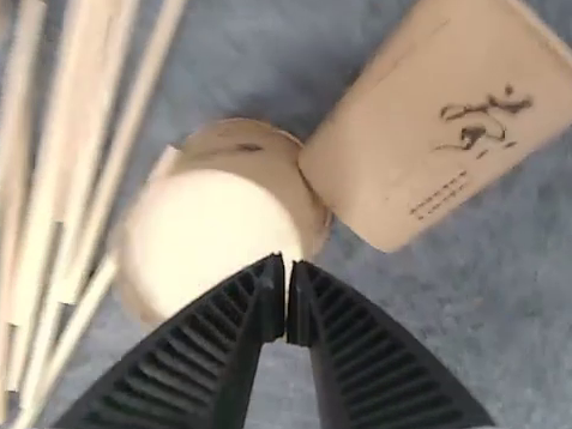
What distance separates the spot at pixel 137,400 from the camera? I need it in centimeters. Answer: 8.8 cm.
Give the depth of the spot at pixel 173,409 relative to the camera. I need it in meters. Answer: 0.087 m.
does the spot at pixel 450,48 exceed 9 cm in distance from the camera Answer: Yes.
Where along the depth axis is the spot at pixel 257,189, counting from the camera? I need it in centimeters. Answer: 15.3 cm.
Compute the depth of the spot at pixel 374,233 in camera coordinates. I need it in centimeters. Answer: 18.6 cm.
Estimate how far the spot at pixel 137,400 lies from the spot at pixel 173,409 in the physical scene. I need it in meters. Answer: 0.006 m.
